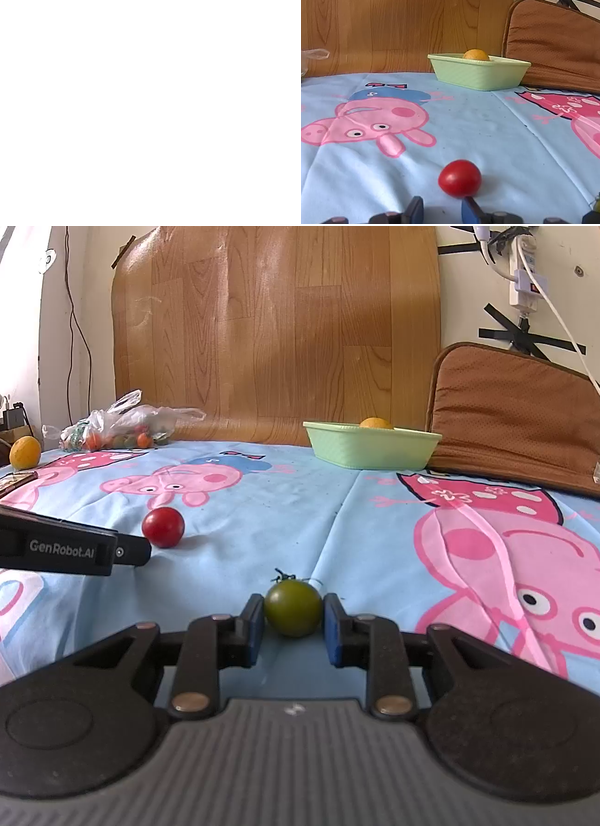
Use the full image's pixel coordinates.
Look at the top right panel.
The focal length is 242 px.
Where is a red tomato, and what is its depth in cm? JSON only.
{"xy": [459, 177], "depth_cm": 16.8}
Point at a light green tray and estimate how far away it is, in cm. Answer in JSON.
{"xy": [477, 73], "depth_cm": 39.9}
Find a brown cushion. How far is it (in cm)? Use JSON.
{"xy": [560, 44], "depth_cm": 57.8}
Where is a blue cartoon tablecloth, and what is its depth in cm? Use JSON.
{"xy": [473, 125], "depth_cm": 28.5}
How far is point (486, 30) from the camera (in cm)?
56.8
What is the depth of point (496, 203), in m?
0.17
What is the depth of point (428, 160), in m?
0.22
